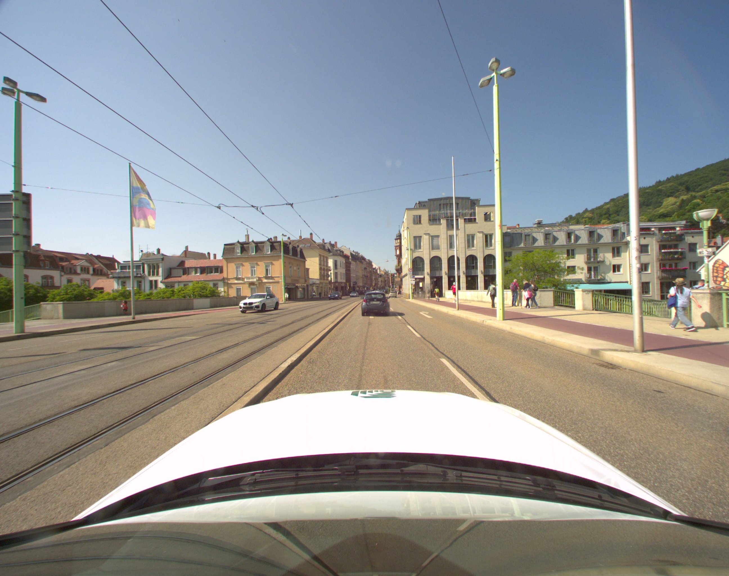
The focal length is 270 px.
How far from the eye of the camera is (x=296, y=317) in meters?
16.1

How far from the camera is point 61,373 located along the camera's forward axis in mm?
5352

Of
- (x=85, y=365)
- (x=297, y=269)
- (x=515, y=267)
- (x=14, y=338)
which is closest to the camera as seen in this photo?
(x=85, y=365)

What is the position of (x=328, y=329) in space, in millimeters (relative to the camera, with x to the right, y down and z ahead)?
(-1544, 1586, 10133)

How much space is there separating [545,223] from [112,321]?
230 ft

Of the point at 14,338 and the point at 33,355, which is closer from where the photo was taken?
the point at 33,355

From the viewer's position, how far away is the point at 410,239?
44536mm

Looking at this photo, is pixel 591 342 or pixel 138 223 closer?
pixel 591 342

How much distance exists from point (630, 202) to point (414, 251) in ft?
128

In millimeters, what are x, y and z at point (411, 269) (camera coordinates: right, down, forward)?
(6301, -2503, 40896)

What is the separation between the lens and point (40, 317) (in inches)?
698

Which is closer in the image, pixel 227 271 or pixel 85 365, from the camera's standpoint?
pixel 85 365

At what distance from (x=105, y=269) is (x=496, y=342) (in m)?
105

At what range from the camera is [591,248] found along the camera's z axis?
4252 centimetres

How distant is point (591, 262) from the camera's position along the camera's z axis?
42206 millimetres

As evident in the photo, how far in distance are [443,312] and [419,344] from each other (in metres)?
11.5

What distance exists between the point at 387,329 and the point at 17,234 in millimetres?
16514

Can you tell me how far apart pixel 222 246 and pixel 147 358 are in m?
48.2

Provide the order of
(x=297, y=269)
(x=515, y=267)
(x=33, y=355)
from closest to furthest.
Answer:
(x=33, y=355)
(x=515, y=267)
(x=297, y=269)

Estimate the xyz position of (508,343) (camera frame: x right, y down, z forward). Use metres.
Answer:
(3.89, 1.59, 7.64)

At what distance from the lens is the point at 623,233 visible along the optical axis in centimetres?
4172

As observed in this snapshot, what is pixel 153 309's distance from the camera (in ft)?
78.4

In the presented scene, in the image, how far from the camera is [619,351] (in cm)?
569
